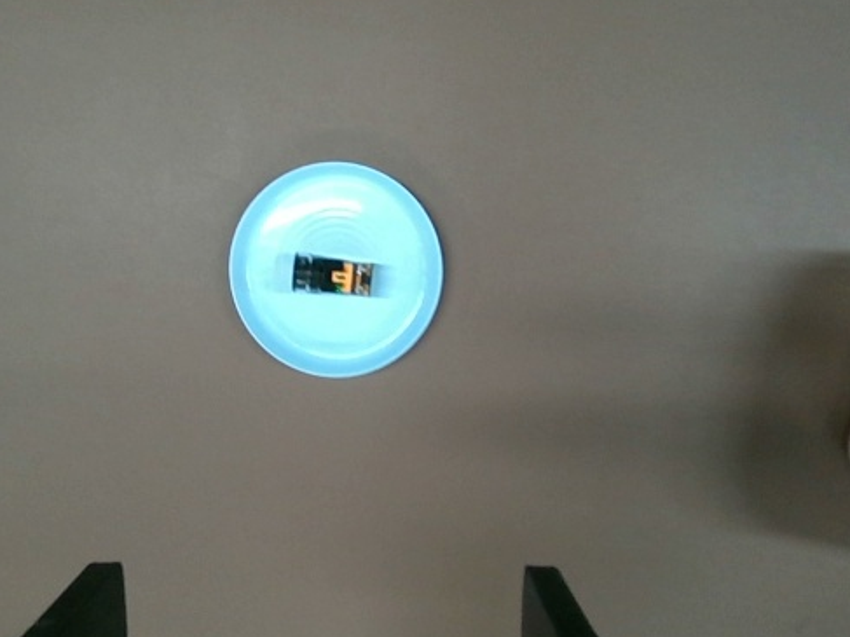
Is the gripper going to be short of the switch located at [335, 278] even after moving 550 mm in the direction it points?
No.
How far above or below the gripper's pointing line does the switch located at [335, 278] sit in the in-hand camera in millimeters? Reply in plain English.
85 mm up in the tool frame.
